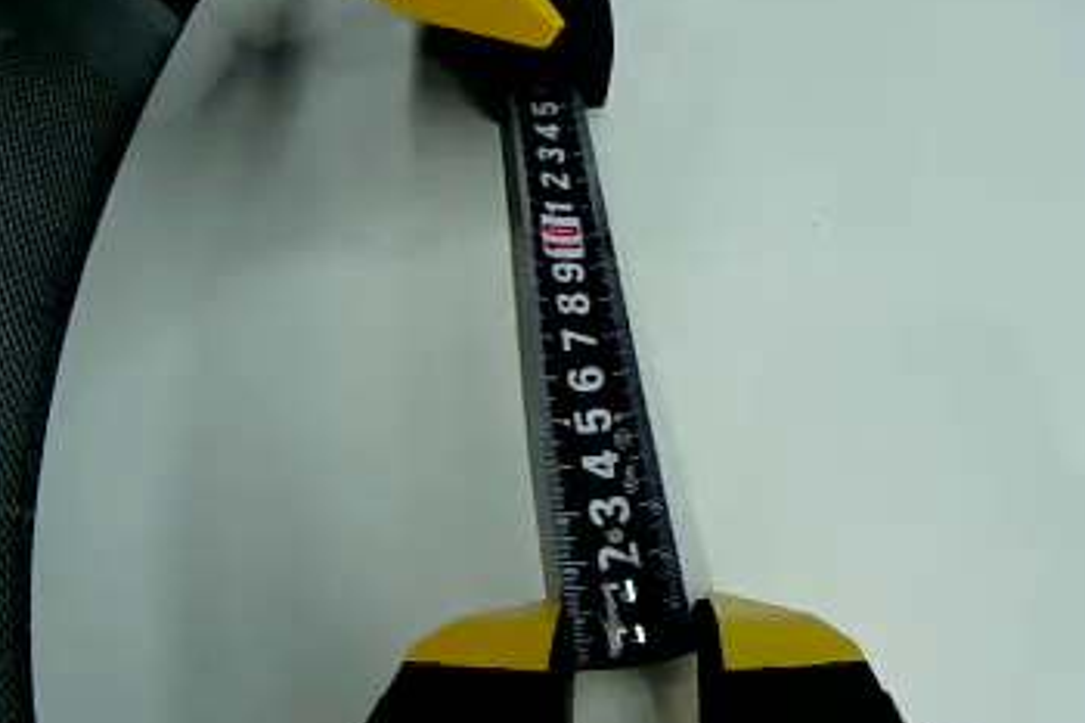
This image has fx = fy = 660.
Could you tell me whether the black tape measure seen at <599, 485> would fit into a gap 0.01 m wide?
Nope
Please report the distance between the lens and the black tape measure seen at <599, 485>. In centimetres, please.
12.5 cm
